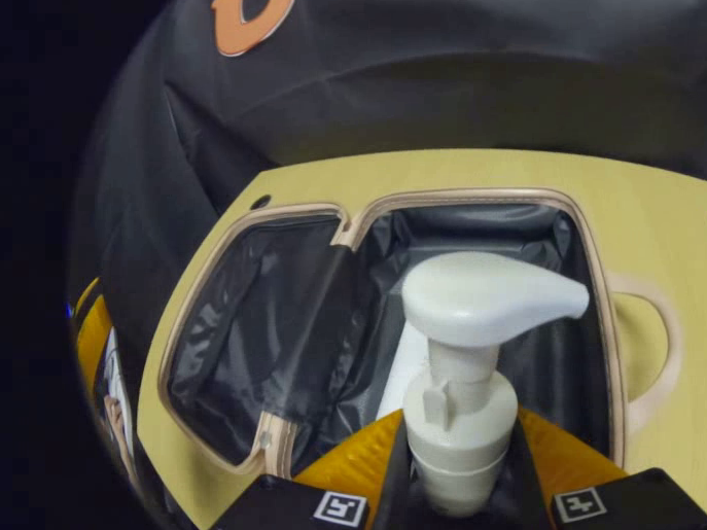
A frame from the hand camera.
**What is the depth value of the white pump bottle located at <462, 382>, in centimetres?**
8.2 centimetres

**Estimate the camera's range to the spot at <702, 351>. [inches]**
6.5 inches

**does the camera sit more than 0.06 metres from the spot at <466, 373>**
Yes

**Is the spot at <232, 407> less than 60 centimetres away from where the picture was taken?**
Yes

